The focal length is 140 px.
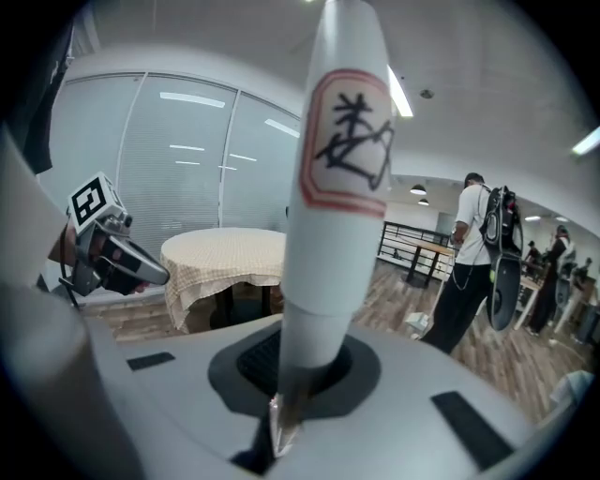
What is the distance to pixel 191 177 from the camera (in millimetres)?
1149

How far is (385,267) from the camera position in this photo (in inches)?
110.48

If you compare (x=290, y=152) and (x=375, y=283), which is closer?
(x=290, y=152)

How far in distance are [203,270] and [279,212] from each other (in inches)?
62.11

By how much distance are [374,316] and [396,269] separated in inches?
73.40

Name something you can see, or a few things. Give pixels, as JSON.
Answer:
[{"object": "white round handle", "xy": [336, 234]}]

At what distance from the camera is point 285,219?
2.08 meters

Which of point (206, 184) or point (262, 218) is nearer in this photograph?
point (206, 184)

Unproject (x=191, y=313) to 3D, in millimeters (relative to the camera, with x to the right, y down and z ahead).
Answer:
(-1030, 660, 1053)

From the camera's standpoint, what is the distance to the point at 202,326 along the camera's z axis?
3.129 feet

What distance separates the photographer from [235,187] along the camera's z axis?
1489 millimetres

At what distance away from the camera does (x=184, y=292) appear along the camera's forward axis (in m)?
0.52

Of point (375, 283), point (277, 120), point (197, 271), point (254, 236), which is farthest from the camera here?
point (375, 283)

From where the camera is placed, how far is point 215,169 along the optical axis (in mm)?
1280

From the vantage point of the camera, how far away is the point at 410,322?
1.20 meters

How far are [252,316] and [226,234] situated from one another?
759 mm

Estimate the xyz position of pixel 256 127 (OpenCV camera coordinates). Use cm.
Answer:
(-55.0, -140.7, 140.6)

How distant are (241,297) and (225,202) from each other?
3.567 ft
